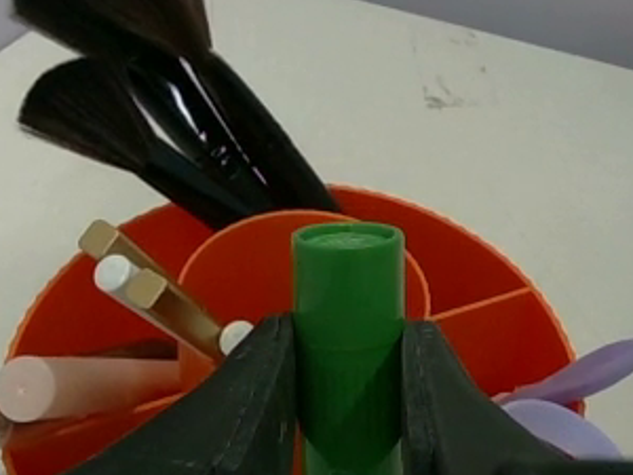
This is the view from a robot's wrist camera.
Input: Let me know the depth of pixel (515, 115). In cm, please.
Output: 47.8 centimeters
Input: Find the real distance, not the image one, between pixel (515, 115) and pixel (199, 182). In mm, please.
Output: 297 millimeters
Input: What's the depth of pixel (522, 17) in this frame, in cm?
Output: 58.2 centimeters
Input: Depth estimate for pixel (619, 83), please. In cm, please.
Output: 51.3 centimeters
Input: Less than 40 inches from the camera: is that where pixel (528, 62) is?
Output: Yes
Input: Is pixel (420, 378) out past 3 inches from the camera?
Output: Yes
